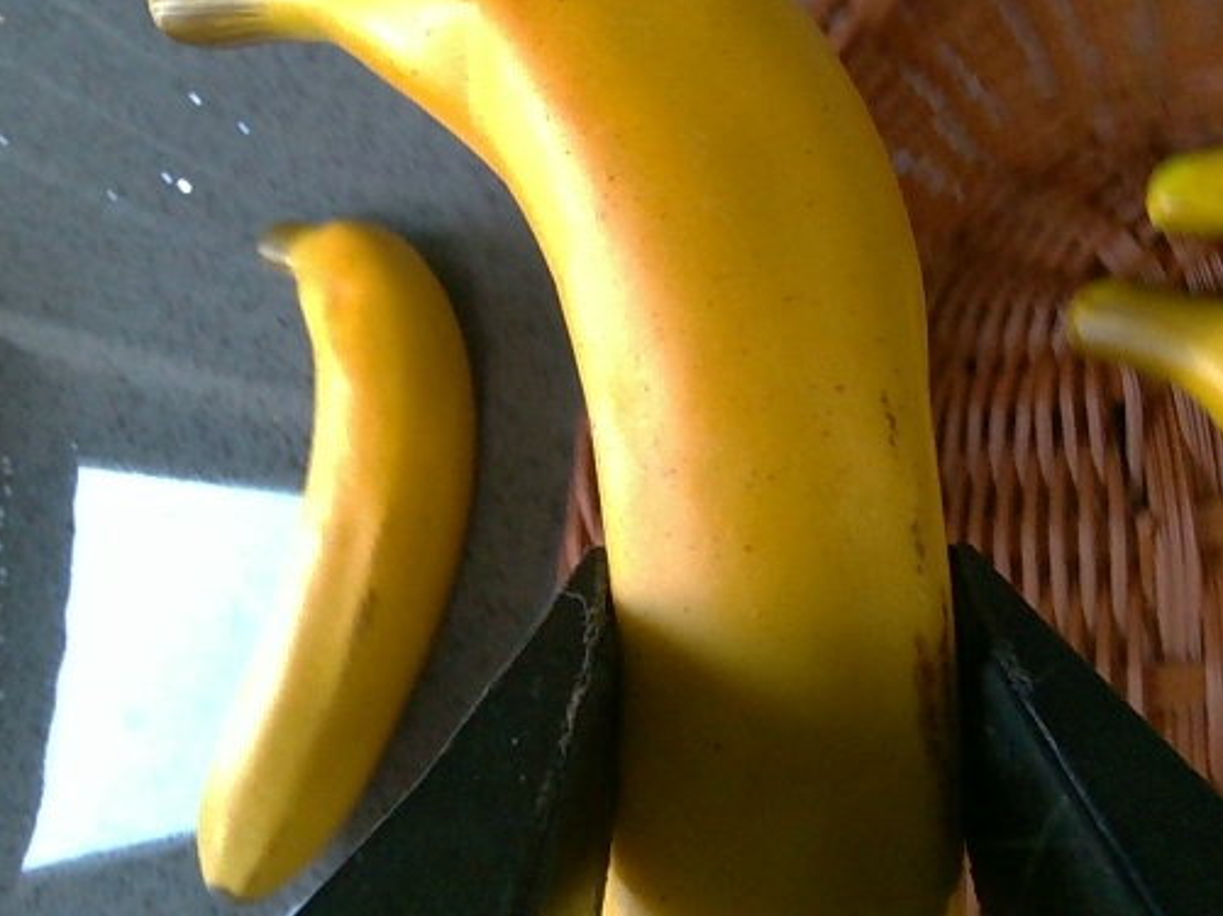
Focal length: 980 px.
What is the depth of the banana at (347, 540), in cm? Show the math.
Real size ≈ 16.7 cm
Edges: (313, 856), (382, 230)
Size in the image = √((382 − 313)² + (856 − 230)²) = 630 px
Distance from the camera = focal length × real size ÷ size in the image = 980 × 16.7 ÷ 630 = 26.0 cm
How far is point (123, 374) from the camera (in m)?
0.347
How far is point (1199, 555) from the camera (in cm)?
18.5
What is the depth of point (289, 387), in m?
0.312
